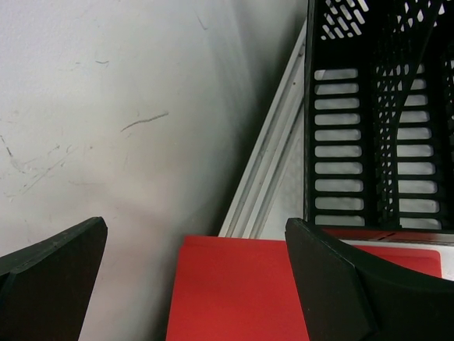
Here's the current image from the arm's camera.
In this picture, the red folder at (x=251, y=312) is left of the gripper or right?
right
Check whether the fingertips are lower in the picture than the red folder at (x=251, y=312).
no
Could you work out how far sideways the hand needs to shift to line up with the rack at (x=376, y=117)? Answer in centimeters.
right: 22.0
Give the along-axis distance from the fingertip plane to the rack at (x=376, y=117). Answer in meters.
0.231
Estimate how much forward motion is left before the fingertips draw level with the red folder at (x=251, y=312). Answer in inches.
1.6
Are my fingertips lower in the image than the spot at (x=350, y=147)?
yes
